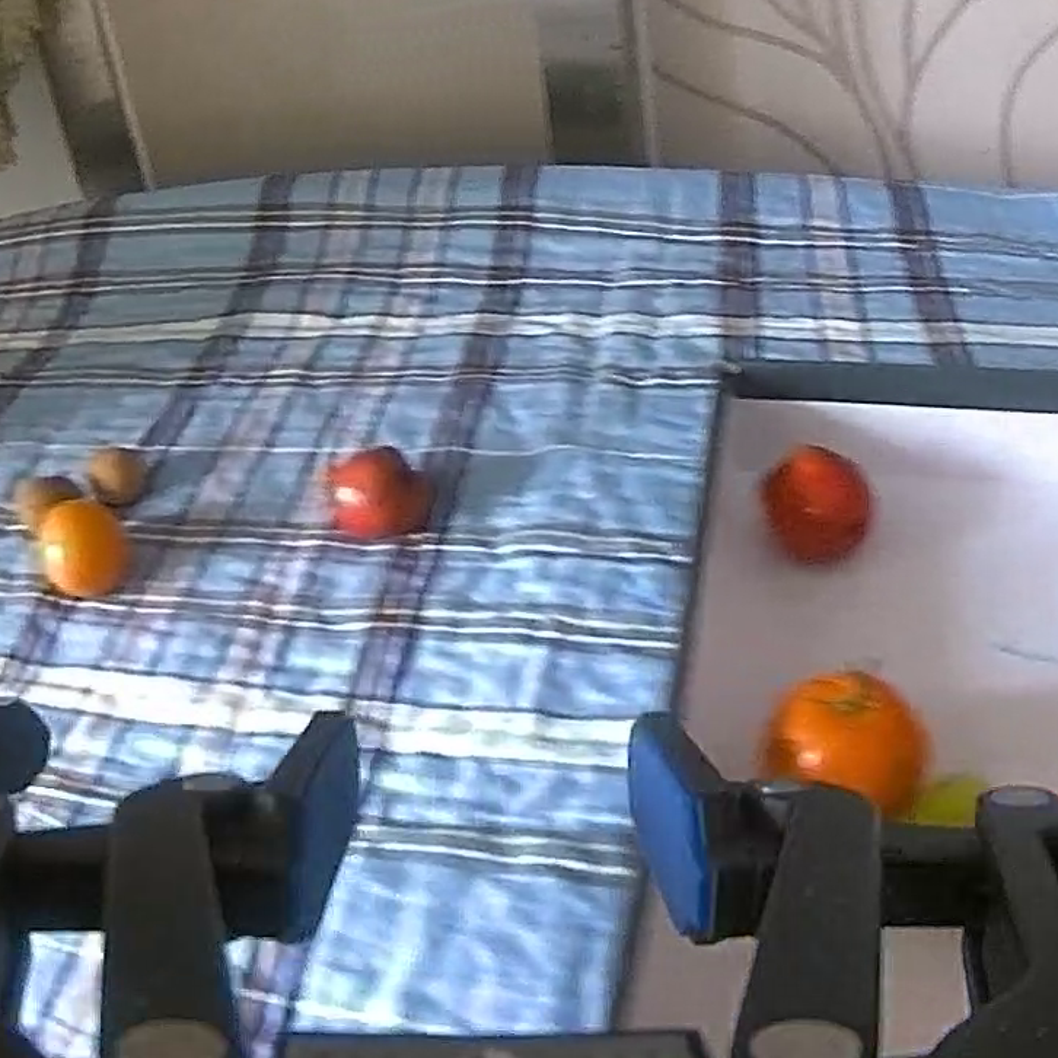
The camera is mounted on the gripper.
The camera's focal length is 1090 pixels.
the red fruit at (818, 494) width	1.3 in
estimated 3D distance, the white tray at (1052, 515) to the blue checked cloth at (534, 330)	9.1 in
